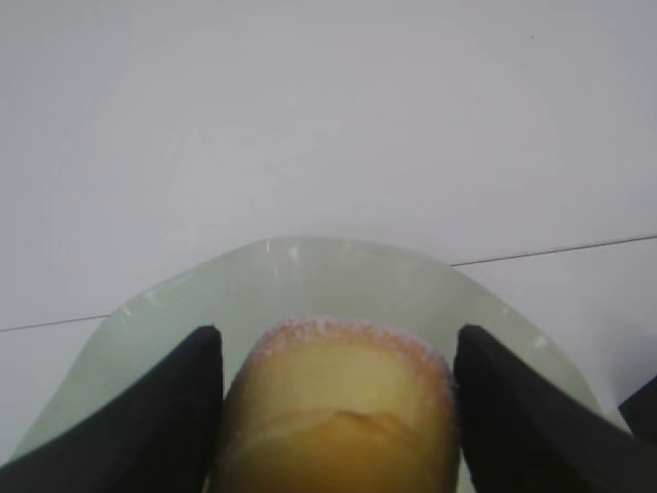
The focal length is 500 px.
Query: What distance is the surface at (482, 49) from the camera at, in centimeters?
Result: 48.5 cm
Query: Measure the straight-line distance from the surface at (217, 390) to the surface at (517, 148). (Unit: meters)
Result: 0.338 m
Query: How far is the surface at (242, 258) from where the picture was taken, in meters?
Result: 0.228 m
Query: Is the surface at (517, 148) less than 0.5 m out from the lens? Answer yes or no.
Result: yes
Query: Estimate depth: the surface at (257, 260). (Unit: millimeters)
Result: 230 mm
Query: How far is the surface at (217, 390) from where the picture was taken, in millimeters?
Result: 114 mm
